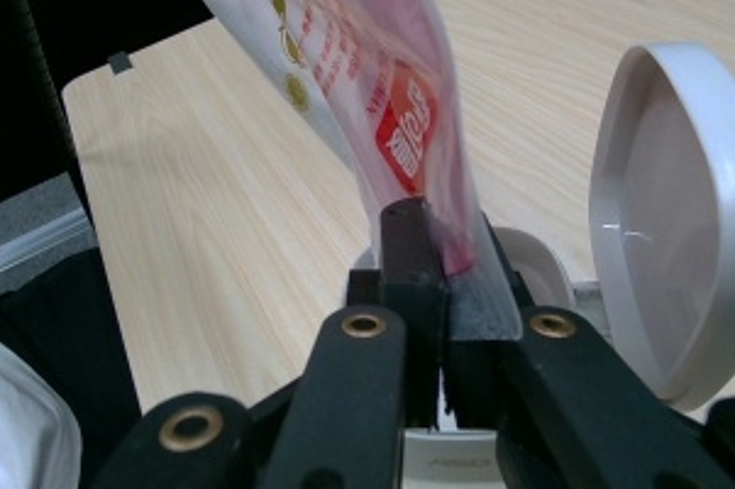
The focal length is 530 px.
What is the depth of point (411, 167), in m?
0.11
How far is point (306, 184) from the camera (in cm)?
38.1
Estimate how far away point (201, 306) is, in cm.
32.2
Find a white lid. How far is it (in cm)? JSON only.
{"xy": [662, 201], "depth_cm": 13.2}
